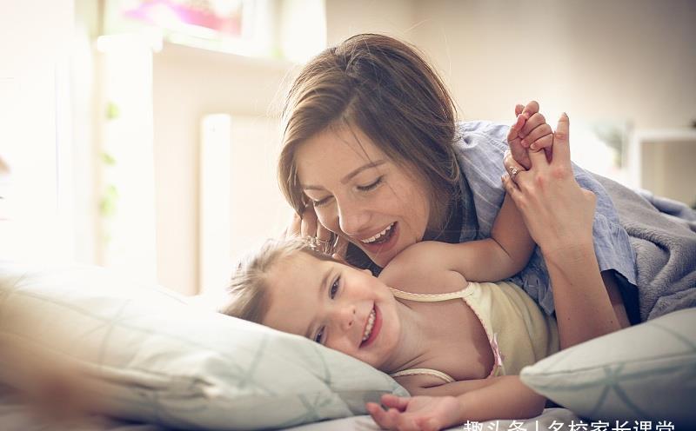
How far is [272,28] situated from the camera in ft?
10.3

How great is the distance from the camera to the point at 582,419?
0.78m

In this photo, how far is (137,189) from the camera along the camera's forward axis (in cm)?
230

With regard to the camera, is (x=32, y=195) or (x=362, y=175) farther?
(x=32, y=195)

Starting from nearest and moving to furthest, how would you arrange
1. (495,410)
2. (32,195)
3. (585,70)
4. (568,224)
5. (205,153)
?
1. (495,410)
2. (568,224)
3. (32,195)
4. (205,153)
5. (585,70)

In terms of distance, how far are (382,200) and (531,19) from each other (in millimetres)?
2895

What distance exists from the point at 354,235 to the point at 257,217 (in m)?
1.58

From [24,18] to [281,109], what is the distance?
3.61 feet

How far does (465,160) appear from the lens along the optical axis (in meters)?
1.13

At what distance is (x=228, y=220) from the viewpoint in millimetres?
2488

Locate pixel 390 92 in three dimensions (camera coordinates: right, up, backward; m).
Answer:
(0.07, 0.19, -1.08)

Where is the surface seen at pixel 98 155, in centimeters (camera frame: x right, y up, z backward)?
(-82, 20, -225)

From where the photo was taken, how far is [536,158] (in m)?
1.01

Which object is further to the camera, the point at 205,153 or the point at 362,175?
the point at 205,153

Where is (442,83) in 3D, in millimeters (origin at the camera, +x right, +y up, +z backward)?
(159, 223, -1154)

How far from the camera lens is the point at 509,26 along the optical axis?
3.66 m

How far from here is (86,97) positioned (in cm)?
221

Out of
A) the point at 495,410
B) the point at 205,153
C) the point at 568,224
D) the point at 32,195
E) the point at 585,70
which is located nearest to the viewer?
the point at 495,410

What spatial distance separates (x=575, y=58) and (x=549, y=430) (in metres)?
3.13

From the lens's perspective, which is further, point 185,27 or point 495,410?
point 185,27

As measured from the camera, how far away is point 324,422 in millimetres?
741

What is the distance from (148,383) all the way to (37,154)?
154 cm

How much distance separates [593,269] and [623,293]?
0.52 ft
